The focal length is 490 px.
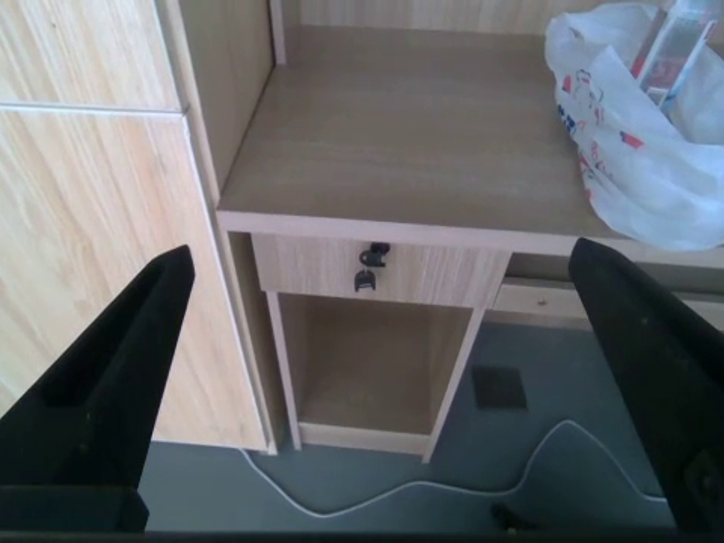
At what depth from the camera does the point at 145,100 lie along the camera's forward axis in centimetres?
40.9

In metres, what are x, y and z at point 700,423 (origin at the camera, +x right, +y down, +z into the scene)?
(0.057, 0.025, 0.085)

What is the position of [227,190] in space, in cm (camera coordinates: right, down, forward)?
(-14.5, -8.6, 52.3)

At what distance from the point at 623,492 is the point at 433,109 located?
33.97 inches

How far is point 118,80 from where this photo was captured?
39.8cm

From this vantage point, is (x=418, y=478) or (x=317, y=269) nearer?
(x=317, y=269)

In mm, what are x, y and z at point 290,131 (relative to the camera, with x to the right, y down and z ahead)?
(-88, -169, 600)

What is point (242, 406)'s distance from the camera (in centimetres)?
83.4

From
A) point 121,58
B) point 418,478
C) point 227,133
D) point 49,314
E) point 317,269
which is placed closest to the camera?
point 121,58

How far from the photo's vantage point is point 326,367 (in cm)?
103.4

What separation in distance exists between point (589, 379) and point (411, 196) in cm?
85.3

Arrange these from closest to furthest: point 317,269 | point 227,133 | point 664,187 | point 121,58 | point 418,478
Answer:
point 121,58
point 664,187
point 227,133
point 317,269
point 418,478

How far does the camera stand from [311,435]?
39.68 inches

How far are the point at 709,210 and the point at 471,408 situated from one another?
2.475ft

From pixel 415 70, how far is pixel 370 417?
636 millimetres

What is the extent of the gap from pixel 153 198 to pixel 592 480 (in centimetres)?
99.5

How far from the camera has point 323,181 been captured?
53.9cm

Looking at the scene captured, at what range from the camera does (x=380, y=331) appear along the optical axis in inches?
43.18

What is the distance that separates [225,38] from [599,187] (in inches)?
15.85

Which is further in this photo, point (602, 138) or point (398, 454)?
point (398, 454)

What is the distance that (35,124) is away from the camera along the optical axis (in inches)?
17.20

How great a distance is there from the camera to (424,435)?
0.953m
